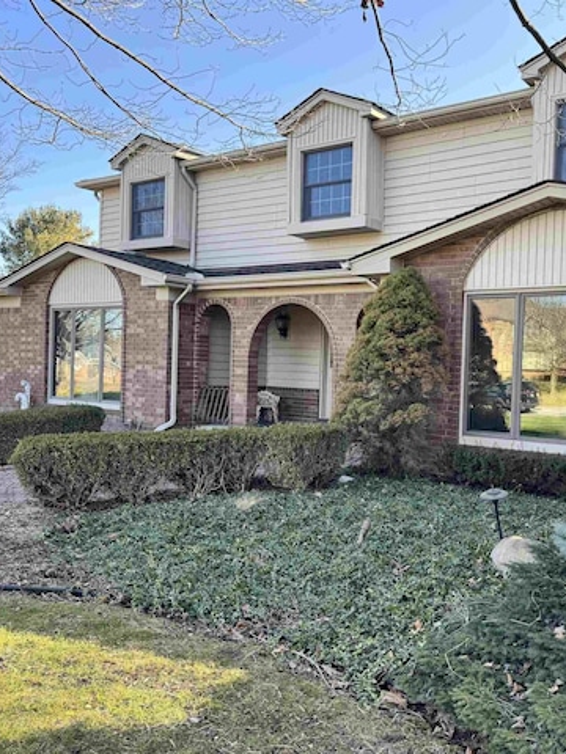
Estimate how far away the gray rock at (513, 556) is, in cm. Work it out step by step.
Endpoints: (491, 561), (534, 543)
Actual span: about 33.9 cm
Span in the image = sqrt((534 - 491)^2 + (561 - 543)^2) = 47 px
Focal length: about 670 px
Distance from the camera = focal length * actual span / span in the image = 670 * 33.9 / 47 = 483.3 cm
